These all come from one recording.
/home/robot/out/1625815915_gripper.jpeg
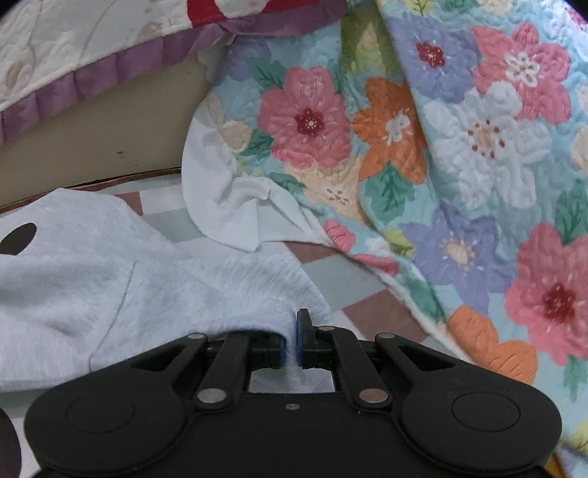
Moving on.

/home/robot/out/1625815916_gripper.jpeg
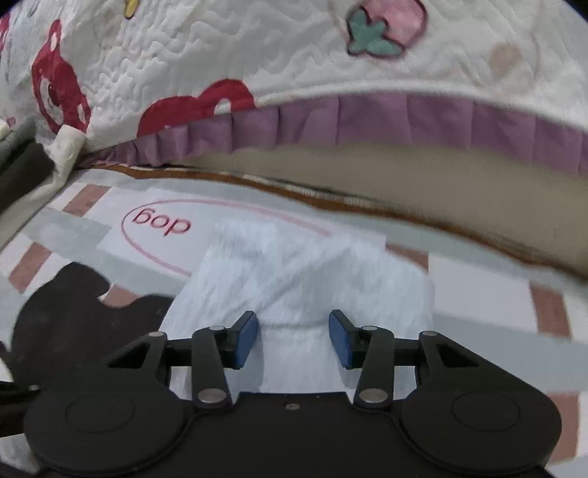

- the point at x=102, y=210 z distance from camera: 28.7 cm
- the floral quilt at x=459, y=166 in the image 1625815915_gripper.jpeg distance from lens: 27.3 cm
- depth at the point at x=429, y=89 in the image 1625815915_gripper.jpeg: 26.7 cm
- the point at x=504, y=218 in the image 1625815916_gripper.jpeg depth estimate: 22.5 cm
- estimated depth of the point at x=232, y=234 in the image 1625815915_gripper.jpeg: 27.5 cm
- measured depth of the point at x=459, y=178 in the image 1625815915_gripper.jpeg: 27.5 cm
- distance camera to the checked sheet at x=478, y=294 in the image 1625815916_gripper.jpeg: 20.6 cm
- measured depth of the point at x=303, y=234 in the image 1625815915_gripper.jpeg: 30.2 cm
